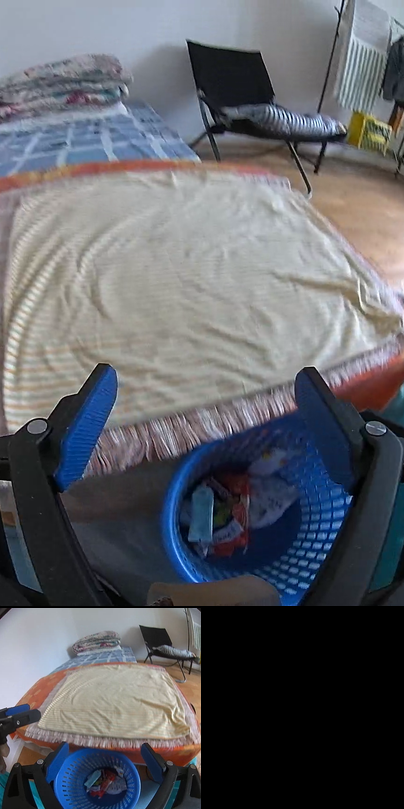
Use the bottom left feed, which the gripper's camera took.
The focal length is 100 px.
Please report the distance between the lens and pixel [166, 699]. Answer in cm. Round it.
29 cm
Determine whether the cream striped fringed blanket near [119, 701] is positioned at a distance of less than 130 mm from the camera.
no
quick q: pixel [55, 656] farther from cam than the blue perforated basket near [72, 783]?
yes
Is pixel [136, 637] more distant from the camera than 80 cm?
yes
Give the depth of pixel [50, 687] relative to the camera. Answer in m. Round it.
0.57 m
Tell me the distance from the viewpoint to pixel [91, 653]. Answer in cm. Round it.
130 cm
